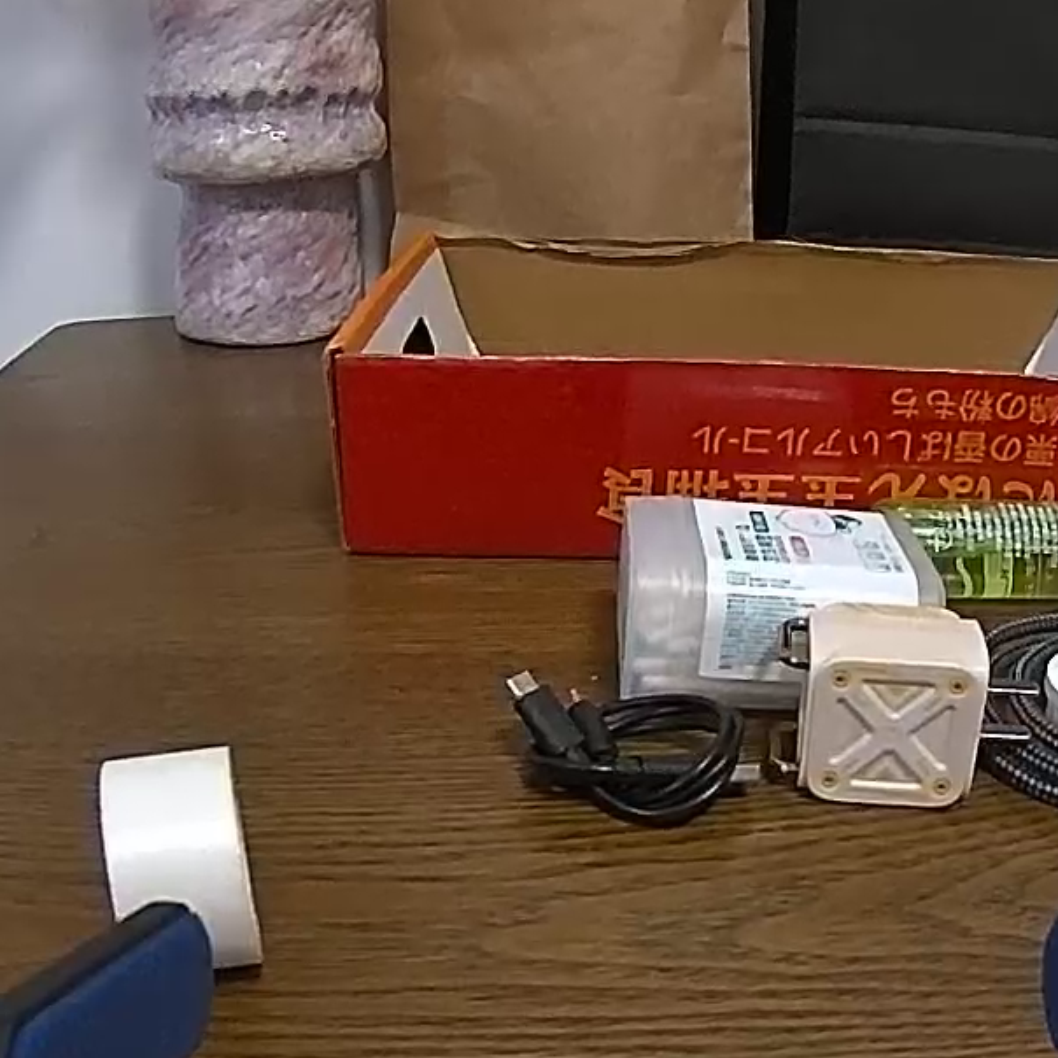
Q: Quick one: in the image, is the white tape roll right of the cream charger cube at (x=888, y=733) or left of it? Return JSON.
A: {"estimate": "left"}
Q: Work out the camera-relative left/right, up/down and forward/back move that takes the open red cardboard box at (x=806, y=461) to the spot where the brown paper bag at (x=570, y=55) is. Answer in cm. A rough figure will do. Count right and up and forward as positive. Return JSON.
A: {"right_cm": -9, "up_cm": 25, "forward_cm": 26}
Q: From the viewpoint of the camera, is the white tape roll to the right or left of the black paper bag at (x=999, y=28)? Return JSON.
A: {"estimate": "left"}
